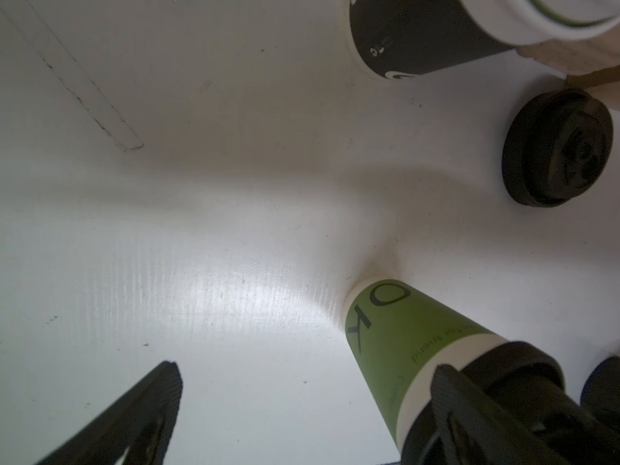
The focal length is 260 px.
Is the black lid seen at (559,138) positioned to the left or right of the gripper in this frame?
right
Determine the vertical component, in the gripper camera image, of the black lid seen at (559,138)'s offset from the gripper's pointing line. I need it in centimeters.
up 6.0
Along the gripper's pointing direction, how far is the fingertip plane from the black lid seen at (559,138)? I need it in centimeters. Digits only.
14.2
